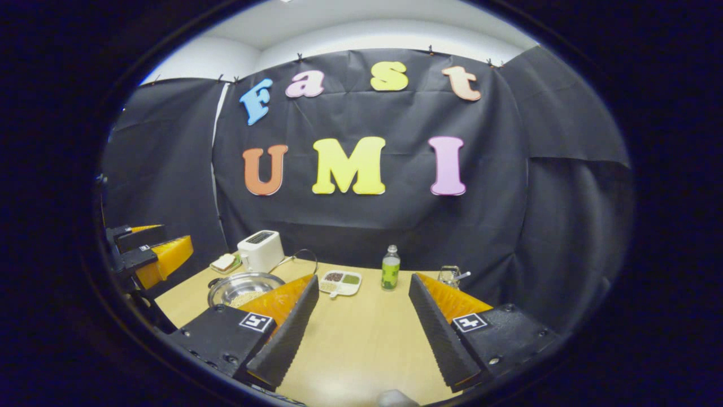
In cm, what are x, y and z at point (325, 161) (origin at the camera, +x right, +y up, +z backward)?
(-18.8, 26.2, -87.1)

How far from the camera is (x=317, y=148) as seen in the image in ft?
2.831

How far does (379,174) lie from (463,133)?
0.486 m

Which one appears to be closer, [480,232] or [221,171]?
[480,232]

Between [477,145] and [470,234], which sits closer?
[477,145]

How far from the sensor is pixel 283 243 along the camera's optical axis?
3.177 ft

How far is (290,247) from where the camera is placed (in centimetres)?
96.9

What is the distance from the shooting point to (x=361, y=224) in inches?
35.35

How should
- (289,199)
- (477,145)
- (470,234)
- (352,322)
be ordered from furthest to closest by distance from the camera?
(289,199) → (470,234) → (477,145) → (352,322)

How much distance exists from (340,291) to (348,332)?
0.683 ft

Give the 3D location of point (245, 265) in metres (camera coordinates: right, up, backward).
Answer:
(-0.497, -0.277, -0.623)

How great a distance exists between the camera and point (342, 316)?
0.490 m

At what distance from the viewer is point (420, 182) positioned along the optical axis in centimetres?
81.1

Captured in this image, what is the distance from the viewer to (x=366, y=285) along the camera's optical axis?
26.24 inches

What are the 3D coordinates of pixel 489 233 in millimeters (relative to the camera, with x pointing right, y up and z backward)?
(656, -148, -767)

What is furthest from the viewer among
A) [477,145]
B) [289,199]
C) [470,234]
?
[289,199]

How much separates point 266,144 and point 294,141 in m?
0.191

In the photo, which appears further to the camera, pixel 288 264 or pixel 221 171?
pixel 221 171

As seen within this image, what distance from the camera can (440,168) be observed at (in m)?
0.778

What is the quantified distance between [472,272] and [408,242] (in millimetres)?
441

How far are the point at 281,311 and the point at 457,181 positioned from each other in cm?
87.3

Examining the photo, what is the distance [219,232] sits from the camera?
91.4cm

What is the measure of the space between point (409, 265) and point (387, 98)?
3.279 ft
